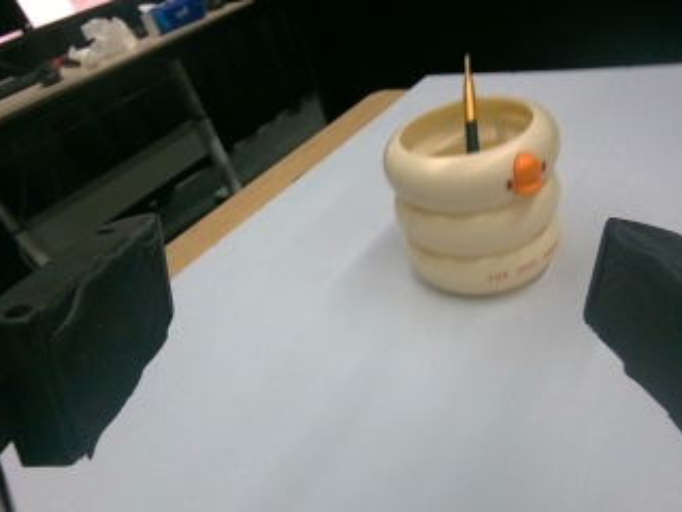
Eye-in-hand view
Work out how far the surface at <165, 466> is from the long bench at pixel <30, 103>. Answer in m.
Around 1.050m.
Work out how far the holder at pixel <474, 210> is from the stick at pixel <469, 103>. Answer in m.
Around 0.084m.
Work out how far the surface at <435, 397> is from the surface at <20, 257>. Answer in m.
Around 1.637m.
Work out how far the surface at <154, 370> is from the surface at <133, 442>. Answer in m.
Around 0.059m.
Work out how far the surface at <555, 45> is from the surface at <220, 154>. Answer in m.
Around 1.353m.
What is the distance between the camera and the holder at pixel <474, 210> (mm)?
I'd estimate 257mm.
